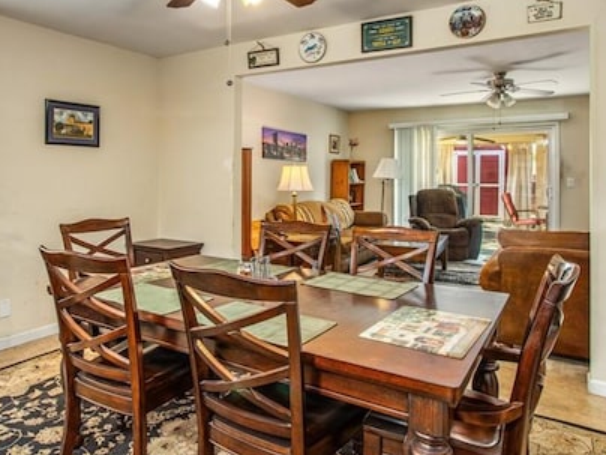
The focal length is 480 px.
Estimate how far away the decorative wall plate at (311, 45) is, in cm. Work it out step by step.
Edge pixels: (313, 31), (313, 63)
Real span ≈ 25.4 cm
Apparent span = 63 - 31 = 32 px
Depth = focal length × real span / apparent span = 480 × 25.4 / 32 = 381.0 cm
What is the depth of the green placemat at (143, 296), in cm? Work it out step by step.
Edge pixels: (98, 294), (179, 310)
Real span ≈ 34.4 cm
Apparent span = √((179 - 98)² + (310 - 294)²) = 83 px
Depth = focal length × real span / apparent span = 480 × 34.4 / 83 = 198.9 cm
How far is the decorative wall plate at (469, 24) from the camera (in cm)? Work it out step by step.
Edge pixels: (448, 22), (486, 21)
Real span ≈ 24.8 cm
Apparent span = √((486 - 448)² + (22 - 21)²) = 38 px
Depth = focal length × real span / apparent span = 480 × 24.8 / 38 = 313.3 cm
